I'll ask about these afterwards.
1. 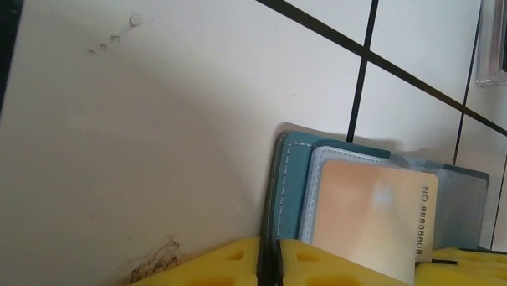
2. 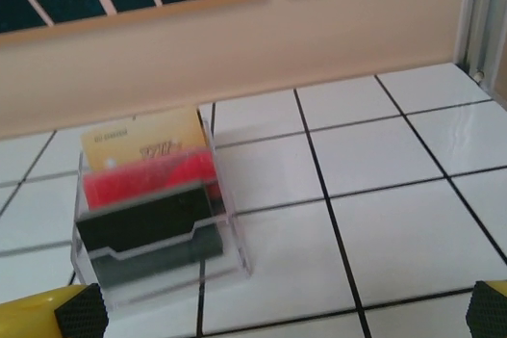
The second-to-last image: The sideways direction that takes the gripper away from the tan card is left.
